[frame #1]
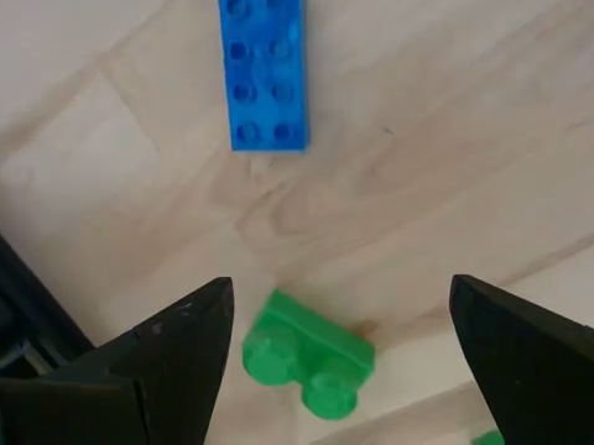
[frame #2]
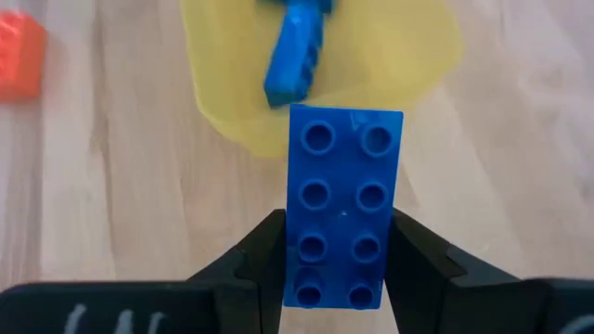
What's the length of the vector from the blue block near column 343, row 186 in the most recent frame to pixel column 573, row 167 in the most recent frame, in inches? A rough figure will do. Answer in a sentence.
The distance separating the blue block near column 343, row 186 in the most recent frame and pixel column 573, row 167 in the most recent frame is roughly 7 inches.
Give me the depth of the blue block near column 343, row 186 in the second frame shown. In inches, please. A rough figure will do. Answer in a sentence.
The blue block near column 343, row 186 in the second frame shown appears at a camera distance of 3 inches.
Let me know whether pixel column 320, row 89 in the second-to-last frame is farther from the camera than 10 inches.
No.
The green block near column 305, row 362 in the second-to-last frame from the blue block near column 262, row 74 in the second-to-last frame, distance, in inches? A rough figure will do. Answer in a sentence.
Measured point to point, the green block near column 305, row 362 in the second-to-last frame and the blue block near column 262, row 74 in the second-to-last frame are 5 inches apart.
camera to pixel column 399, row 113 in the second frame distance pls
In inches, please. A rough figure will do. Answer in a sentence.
From the look of it, pixel column 399, row 113 in the second frame is 3 inches from the camera.
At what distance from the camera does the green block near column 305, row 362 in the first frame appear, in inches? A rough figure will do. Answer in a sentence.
The distance between the lens and the green block near column 305, row 362 in the first frame is 8 inches.
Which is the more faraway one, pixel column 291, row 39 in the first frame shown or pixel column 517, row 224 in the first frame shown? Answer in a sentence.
Out of pixel column 291, row 39 in the first frame shown and pixel column 517, row 224 in the first frame shown, the one further from the camera is pixel column 517, row 224 in the first frame shown.
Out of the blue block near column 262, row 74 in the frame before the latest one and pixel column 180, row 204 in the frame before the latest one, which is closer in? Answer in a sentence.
Between the blue block near column 262, row 74 in the frame before the latest one and pixel column 180, row 204 in the frame before the latest one, the one closer to the camera is the blue block near column 262, row 74 in the frame before the latest one.
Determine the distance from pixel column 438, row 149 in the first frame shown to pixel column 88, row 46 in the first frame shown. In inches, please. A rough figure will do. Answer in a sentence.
The straight-line distance between pixel column 438, row 149 in the first frame shown and pixel column 88, row 46 in the first frame shown is 7 inches.
